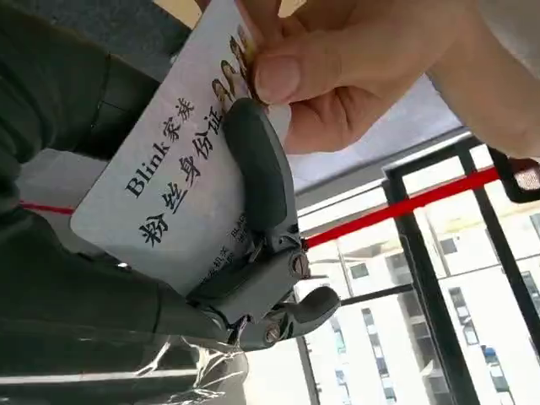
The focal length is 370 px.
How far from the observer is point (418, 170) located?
3483 millimetres

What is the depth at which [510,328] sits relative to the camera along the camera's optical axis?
2.806 metres

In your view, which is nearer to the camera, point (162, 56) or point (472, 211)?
point (162, 56)

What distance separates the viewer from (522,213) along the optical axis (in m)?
2.949

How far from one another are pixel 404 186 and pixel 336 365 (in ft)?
6.105

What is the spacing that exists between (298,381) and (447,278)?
1631 mm

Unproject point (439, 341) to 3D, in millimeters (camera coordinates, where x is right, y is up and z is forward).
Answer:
(1395, -1144, 2964)

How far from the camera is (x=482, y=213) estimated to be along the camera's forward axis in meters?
3.064

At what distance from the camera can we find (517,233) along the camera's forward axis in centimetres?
292.9

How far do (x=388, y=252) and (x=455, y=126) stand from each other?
51.04 inches

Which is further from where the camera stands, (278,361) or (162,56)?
(278,361)

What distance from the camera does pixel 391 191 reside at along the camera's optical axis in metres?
3.528

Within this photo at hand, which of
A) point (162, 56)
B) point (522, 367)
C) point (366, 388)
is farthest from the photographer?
point (366, 388)

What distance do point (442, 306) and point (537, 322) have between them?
0.668 m

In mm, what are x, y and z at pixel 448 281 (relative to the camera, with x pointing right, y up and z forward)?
(1523, -673, 3076)

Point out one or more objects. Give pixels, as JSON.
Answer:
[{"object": "card", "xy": [169, 186]}]

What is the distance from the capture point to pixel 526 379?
269.7cm

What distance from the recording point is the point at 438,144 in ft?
10.489
